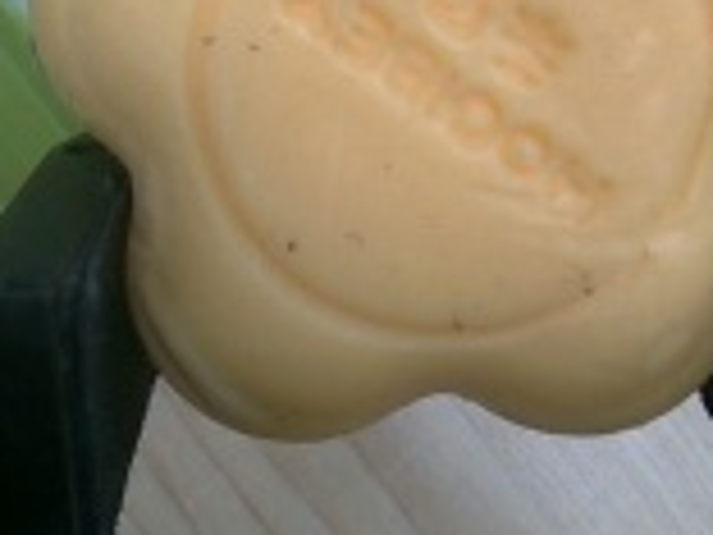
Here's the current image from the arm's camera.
Operator: Say the depth of the surface at (235, 61). In metres, please. Just the number.
Robot: 0.067
Operator: depth of the surface at (358, 354)
In metres, please. Just the number.
Robot: 0.071
Operator: How far does the camera sit from the surface at (134, 38)? In metres, please. Just the number.
Robot: 0.067
Operator: Estimate the distance from the camera to the flower-shaped orange soap bar seen at (445, 38). In metres, please. Just the number.
Robot: 0.066
Operator: I'm wondering how far the flower-shaped orange soap bar seen at (445, 38) is from the surface at (358, 354). In metres, please. Just the number.
Robot: 0.023
